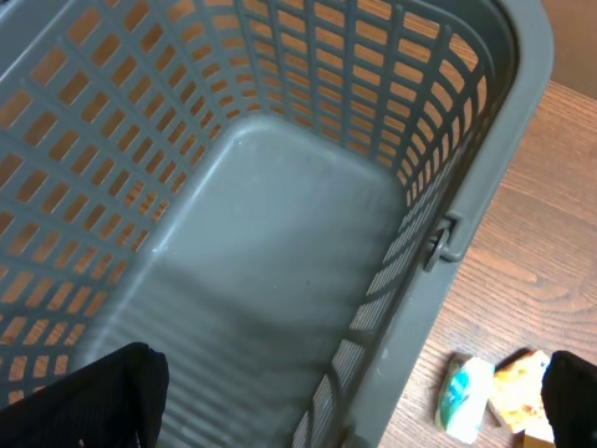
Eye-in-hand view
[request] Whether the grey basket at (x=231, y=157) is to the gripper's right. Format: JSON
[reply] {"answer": false}
